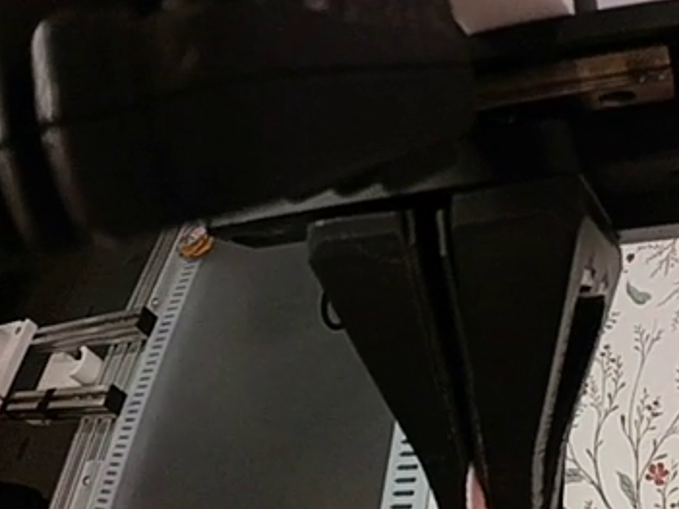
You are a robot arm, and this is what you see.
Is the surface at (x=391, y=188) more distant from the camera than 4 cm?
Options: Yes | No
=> Yes
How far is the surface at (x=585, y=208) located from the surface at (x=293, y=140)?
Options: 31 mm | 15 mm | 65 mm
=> 65 mm
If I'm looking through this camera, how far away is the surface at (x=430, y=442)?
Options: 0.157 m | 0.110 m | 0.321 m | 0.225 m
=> 0.110 m
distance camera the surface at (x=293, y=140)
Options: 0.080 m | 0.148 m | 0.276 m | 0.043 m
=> 0.043 m
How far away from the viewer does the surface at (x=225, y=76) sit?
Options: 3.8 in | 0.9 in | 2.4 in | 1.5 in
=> 1.5 in
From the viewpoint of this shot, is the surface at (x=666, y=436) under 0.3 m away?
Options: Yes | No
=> No
